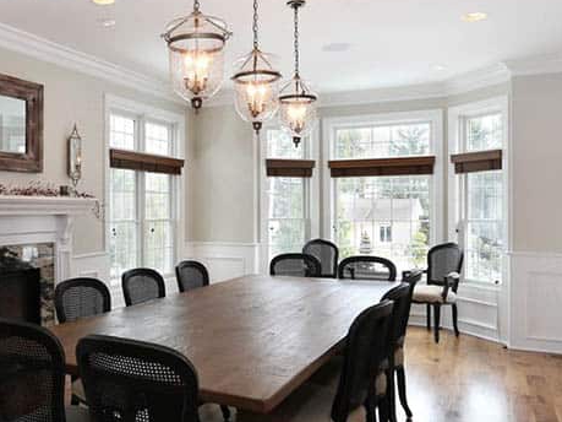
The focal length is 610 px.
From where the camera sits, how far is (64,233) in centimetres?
500

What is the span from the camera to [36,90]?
16.0 ft

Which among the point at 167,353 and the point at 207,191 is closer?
the point at 167,353

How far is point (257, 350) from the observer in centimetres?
253

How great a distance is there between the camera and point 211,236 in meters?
7.53

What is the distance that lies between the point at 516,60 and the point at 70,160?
169 inches

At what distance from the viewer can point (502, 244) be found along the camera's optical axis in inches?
266

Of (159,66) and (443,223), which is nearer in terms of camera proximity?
(159,66)

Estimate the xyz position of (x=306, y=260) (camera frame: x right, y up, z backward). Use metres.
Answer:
(0.23, -0.48, -5.86)

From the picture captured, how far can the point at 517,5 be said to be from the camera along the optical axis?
4.74 m

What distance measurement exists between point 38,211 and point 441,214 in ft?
14.9

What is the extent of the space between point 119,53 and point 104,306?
2770 millimetres

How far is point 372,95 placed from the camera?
24.8 feet

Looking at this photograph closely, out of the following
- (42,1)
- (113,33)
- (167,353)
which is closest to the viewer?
(167,353)

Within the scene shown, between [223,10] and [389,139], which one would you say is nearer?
[223,10]

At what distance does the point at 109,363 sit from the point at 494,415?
322cm

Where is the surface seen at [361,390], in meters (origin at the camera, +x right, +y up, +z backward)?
(0.36, -0.81, -2.76)

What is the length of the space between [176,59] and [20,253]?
7.78ft

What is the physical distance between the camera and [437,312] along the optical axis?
661cm

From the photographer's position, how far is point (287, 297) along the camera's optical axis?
4088 mm

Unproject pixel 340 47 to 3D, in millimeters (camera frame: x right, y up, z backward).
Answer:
(496, 1418, -5651)

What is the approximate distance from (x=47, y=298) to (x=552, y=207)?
477 cm

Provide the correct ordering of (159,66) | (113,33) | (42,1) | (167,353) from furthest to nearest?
(159,66) → (113,33) → (42,1) → (167,353)
